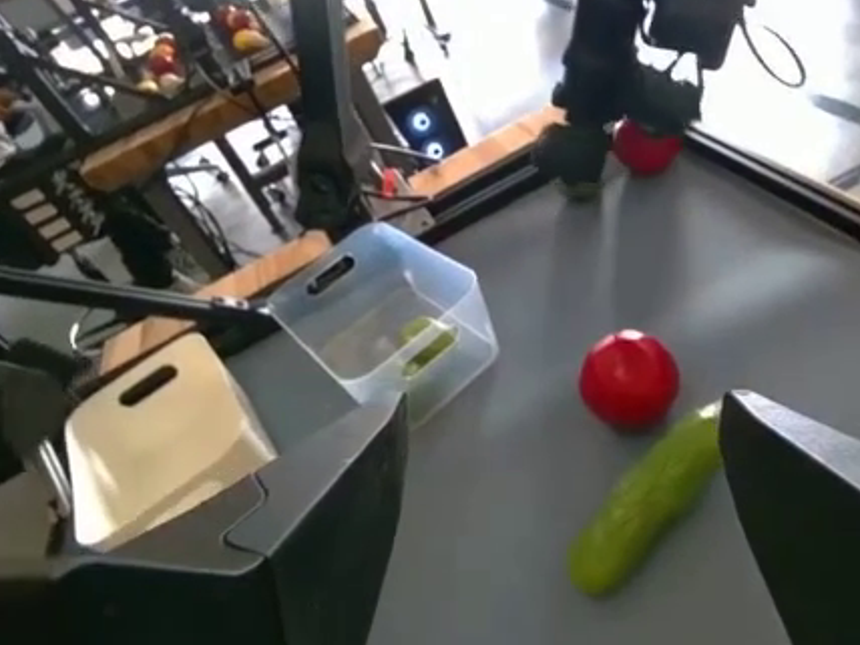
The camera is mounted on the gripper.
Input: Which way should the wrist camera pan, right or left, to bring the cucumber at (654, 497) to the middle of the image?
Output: right
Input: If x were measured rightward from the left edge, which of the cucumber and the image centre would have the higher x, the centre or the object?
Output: the object
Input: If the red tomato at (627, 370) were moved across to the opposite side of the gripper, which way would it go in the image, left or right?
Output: left
